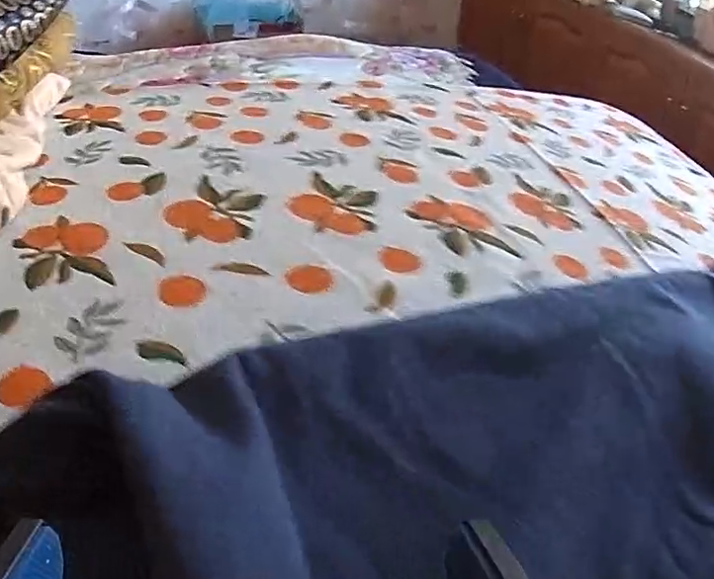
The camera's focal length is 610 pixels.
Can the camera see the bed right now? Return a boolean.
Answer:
true
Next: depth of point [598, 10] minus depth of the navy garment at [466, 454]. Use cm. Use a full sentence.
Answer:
With the navy garment at [466, 454] set to zero depth, point [598, 10] sits at 145.3 cm.
